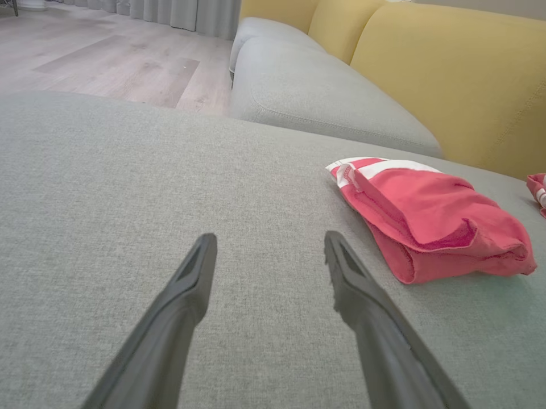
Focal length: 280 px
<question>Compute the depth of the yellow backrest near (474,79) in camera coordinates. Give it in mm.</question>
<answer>around 762 millimeters</answer>
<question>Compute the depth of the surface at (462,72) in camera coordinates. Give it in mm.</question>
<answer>around 804 millimeters</answer>
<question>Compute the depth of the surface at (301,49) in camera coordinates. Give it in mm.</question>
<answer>around 1286 millimeters</answer>
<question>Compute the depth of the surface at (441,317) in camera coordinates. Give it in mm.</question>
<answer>around 216 millimeters</answer>
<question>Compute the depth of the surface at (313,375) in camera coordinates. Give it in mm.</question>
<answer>around 164 millimeters</answer>
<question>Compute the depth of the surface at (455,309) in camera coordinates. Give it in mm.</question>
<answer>around 225 millimeters</answer>
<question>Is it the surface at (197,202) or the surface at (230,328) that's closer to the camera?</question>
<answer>the surface at (230,328)</answer>
